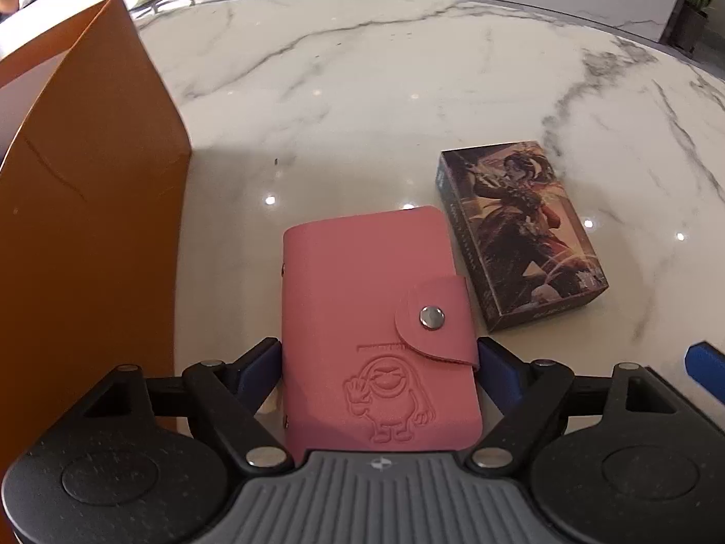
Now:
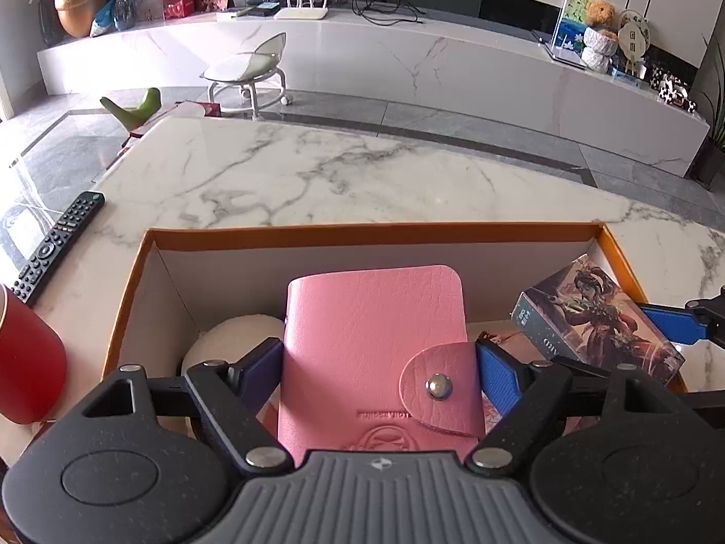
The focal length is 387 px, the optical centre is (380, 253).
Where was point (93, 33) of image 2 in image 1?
[22, 5]
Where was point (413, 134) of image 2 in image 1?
hidden
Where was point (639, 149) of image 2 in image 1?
[598, 9]
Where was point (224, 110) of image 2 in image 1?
hidden
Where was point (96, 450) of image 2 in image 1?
on the gripper
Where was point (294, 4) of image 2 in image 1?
out of view
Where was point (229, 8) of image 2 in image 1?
out of view
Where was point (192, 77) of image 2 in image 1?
hidden
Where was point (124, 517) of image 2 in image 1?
on the gripper
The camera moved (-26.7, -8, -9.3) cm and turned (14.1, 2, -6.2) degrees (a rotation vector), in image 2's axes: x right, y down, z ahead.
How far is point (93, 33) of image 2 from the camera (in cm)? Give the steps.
In image 1: (22, 5)
Lens distortion: too large to triangulate
Estimated depth: about 123.6 cm
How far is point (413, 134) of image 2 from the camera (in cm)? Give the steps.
In image 1: hidden, so can't triangulate
Estimated depth: about 127.6 cm
